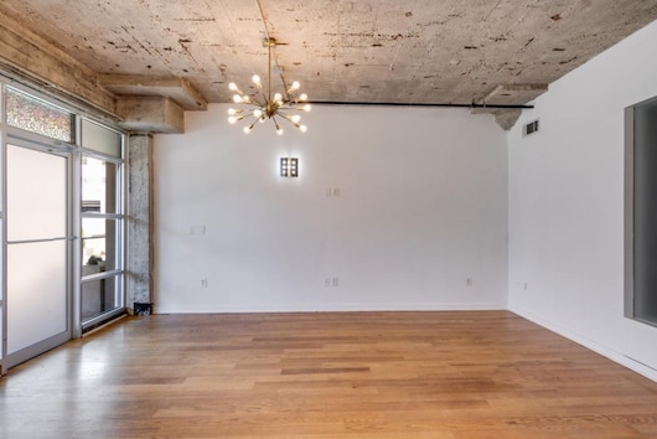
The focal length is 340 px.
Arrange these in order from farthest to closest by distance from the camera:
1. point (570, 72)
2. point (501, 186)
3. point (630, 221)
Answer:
point (501, 186) > point (570, 72) > point (630, 221)

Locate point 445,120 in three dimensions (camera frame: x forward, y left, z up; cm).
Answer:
(516, -181, 151)

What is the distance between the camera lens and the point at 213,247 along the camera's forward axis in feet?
16.9

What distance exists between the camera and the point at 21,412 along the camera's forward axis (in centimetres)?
253

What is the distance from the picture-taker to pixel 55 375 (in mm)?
3157

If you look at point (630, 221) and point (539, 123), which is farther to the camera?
point (539, 123)

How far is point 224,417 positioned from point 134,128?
161 inches

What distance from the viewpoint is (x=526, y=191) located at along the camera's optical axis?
15.3 ft

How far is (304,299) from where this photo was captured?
513 cm

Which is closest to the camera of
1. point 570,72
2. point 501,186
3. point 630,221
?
point 630,221

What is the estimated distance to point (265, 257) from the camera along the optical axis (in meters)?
5.14

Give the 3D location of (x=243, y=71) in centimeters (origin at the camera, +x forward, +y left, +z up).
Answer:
(407, 98, 172)

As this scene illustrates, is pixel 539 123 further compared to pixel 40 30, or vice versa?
pixel 539 123

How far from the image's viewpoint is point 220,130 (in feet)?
17.0

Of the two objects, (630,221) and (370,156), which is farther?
(370,156)

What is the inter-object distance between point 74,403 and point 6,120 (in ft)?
8.32

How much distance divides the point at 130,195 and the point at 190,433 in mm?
3850

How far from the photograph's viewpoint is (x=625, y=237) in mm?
3080

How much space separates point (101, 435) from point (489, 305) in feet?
15.9

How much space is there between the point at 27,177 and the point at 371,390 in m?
3.86

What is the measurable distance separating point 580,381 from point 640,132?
2.36 meters

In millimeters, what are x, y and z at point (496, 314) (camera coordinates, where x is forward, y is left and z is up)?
(4825, -2479, -1399)

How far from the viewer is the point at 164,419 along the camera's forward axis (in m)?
2.38
